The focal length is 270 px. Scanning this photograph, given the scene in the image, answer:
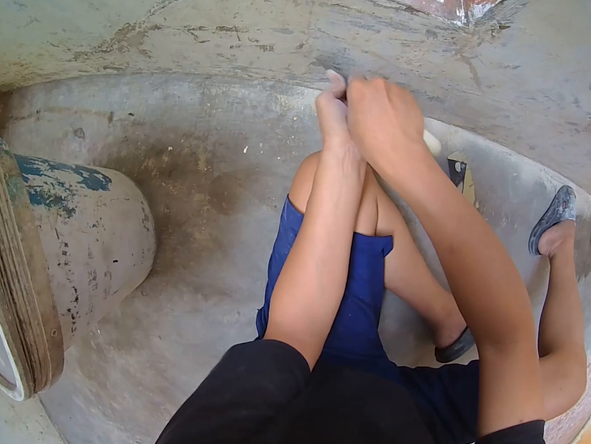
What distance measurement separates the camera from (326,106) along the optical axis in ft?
1.015

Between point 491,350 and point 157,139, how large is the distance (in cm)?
62.3

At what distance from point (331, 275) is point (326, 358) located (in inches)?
5.27

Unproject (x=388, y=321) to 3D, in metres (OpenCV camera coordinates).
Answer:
(0.201, 0.218, 0.532)

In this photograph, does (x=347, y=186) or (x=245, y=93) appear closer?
(x=347, y=186)

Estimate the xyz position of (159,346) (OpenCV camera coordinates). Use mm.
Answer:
(-315, 290, 514)

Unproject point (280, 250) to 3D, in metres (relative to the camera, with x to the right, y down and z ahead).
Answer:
(-0.021, 0.041, 0.392)

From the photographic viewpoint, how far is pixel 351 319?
392mm

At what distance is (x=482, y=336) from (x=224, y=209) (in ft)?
1.464

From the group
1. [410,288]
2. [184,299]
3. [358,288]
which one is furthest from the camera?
[184,299]

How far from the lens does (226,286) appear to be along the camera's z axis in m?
0.499

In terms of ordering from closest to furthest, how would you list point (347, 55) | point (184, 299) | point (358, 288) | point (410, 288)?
point (347, 55) < point (358, 288) < point (410, 288) < point (184, 299)

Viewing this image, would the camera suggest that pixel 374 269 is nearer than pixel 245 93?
Yes

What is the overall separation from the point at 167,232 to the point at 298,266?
292 mm

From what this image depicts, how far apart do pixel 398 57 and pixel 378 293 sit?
1.165 ft

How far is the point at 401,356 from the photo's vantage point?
1.768 feet

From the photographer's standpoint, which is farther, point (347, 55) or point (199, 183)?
point (199, 183)

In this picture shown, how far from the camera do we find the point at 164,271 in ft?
1.607

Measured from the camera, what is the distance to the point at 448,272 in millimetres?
256

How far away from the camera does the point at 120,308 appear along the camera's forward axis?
1.625 ft

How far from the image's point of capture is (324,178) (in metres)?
0.323

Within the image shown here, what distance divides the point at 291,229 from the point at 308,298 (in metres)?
0.101

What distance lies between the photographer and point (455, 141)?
47.9 cm
